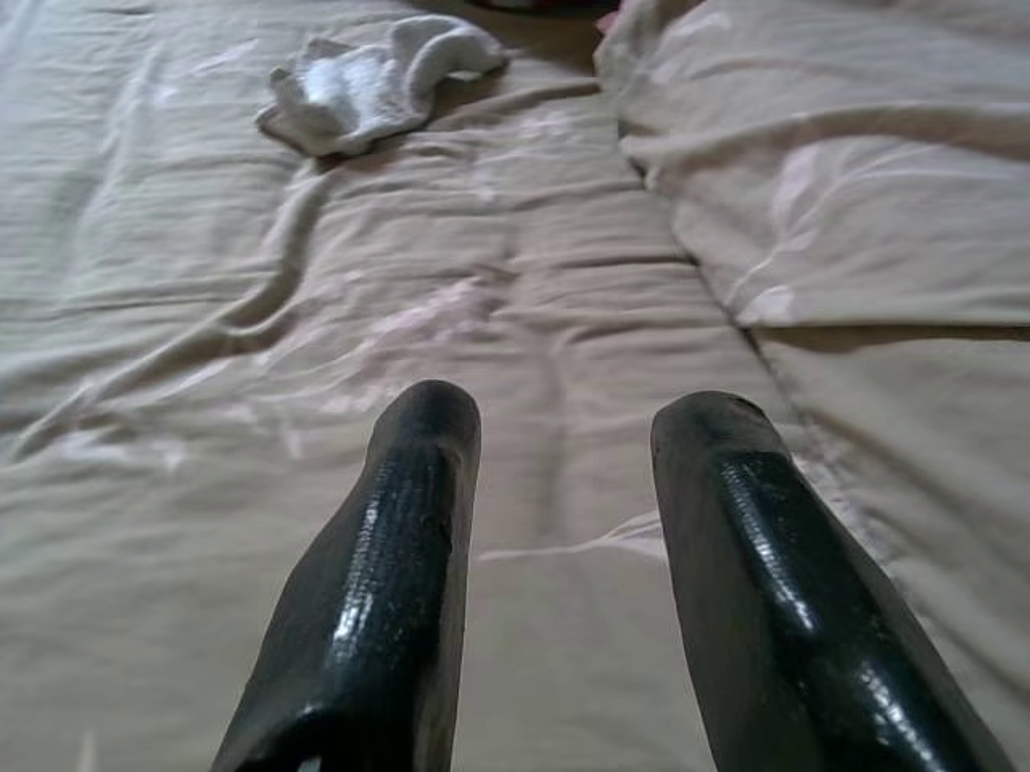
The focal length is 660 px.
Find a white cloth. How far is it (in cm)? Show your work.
Location: (380, 73)
Opposite edges: (261, 130), (485, 31)
Size in the image = √((485 − 261)² + (130 − 31)²) = 245 px
Real size ≈ 21.8 cm
Distance = focal length × real size / size in the image = 660 × 21.8 / 245 = 58.7 cm
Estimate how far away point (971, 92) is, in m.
0.297
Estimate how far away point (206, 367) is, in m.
0.362
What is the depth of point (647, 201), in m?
0.460
